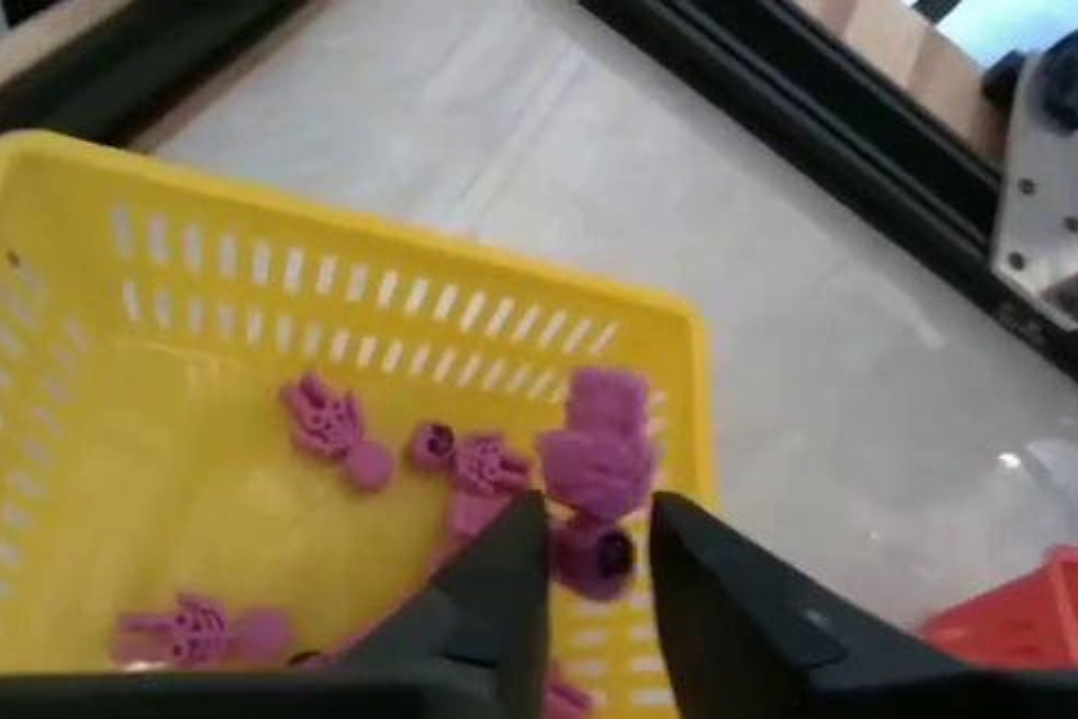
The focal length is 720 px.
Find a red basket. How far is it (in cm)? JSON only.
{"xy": [1019, 629], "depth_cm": 21.7}
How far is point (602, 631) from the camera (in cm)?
19.6
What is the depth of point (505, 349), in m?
0.188
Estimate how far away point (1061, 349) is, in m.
0.319
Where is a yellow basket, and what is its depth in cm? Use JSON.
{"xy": [78, 477], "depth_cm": 16.6}
